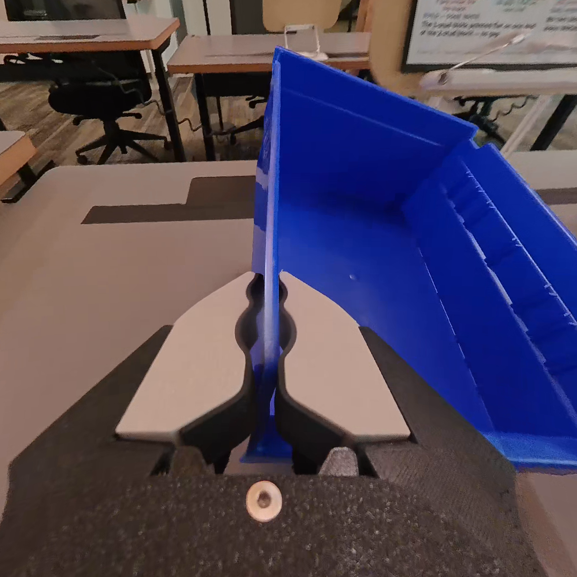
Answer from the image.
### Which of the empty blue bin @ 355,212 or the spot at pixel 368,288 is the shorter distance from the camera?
the spot at pixel 368,288

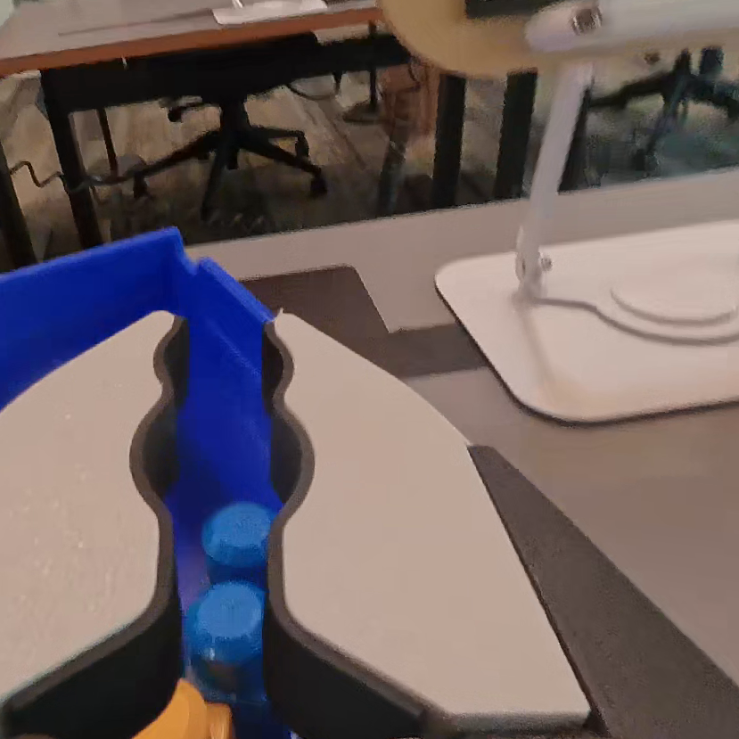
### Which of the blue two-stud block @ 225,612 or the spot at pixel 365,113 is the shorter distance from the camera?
the blue two-stud block @ 225,612

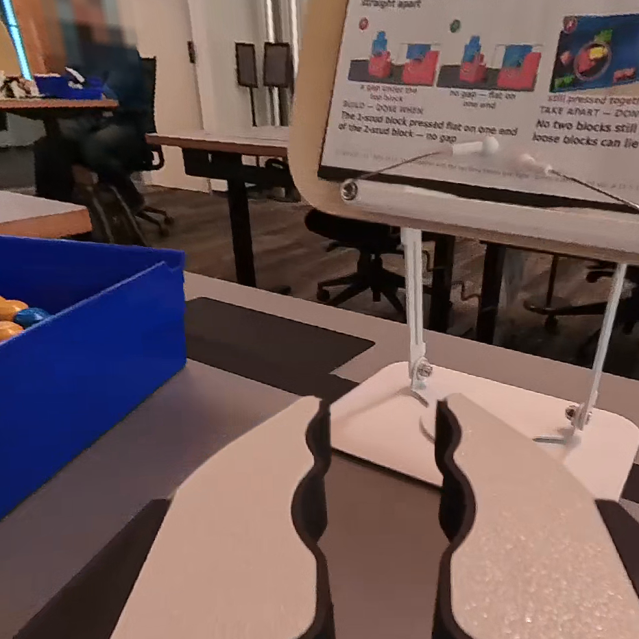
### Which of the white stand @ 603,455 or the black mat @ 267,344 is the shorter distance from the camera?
the white stand

